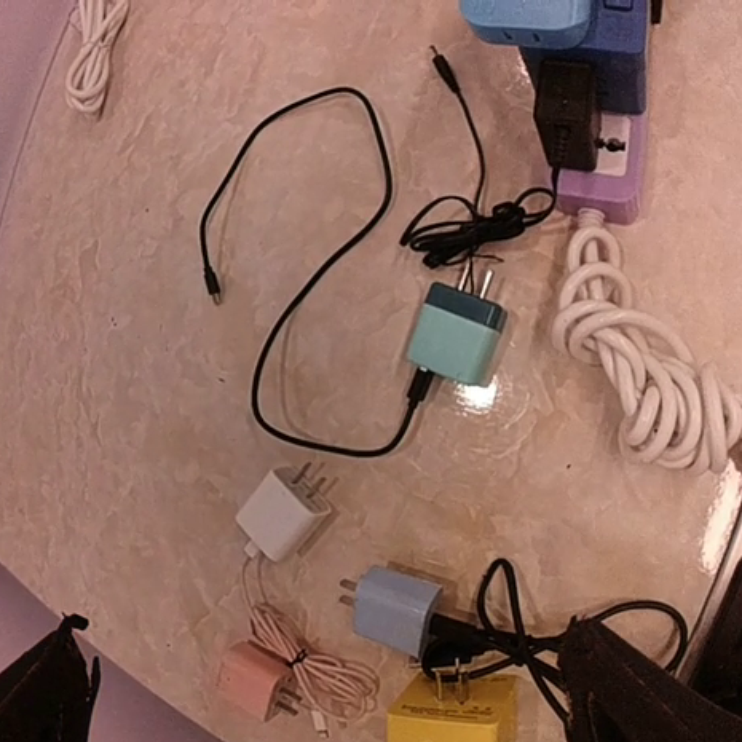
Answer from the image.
which way does the plug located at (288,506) need to move to get to the purple power strip? left or right? -> right
Keeping the camera still, which direction would the light blue charger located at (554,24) have to move to be centred left-to-right in the image? Answer left or right. -> left
Would getting the light blue charger to the plug involve moving it closer to the camera or farther from the camera? -> farther
relative to the light blue charger, is the plug down or up in the photo -> down
In the direction the gripper is pointing, would moving 35 centimetres leave the fingertips short of the purple power strip? Yes or no? -> no
